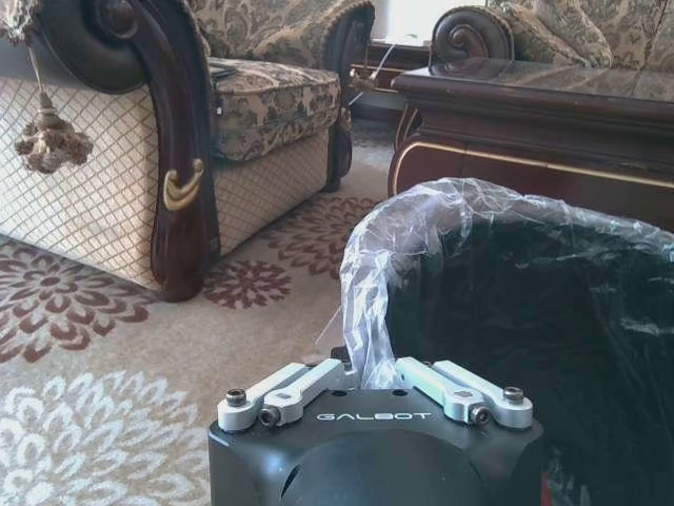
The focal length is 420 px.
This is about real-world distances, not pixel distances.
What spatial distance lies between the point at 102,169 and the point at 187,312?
34.4cm

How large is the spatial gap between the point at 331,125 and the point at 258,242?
1.693ft

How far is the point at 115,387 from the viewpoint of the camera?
73.3 centimetres

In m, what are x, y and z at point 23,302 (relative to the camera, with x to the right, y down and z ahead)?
(-0.698, 0.095, 0.919)

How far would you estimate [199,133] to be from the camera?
33.46 inches

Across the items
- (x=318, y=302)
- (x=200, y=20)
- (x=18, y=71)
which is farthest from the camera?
(x=200, y=20)

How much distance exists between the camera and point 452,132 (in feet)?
2.20

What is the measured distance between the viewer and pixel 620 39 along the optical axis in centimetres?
191.8

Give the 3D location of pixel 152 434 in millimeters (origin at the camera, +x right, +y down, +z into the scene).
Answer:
(-293, 277, 655)

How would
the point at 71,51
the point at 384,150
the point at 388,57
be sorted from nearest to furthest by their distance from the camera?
the point at 71,51 < the point at 388,57 < the point at 384,150

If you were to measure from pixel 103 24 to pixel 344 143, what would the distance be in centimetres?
100.8

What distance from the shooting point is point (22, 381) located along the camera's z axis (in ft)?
2.40

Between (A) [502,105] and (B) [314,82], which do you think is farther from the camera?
(B) [314,82]

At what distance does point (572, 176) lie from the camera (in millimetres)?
625

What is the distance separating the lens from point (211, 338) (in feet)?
2.82

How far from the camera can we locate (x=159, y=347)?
828 mm

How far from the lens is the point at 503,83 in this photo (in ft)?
2.02

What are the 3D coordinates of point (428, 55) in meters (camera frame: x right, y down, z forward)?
(0.395, -0.893, 1.818)

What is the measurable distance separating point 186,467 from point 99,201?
1.830 ft

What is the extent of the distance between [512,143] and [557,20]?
1407 mm

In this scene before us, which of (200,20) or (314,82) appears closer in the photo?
(314,82)

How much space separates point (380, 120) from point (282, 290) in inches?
83.49

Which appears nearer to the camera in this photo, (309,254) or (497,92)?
(497,92)
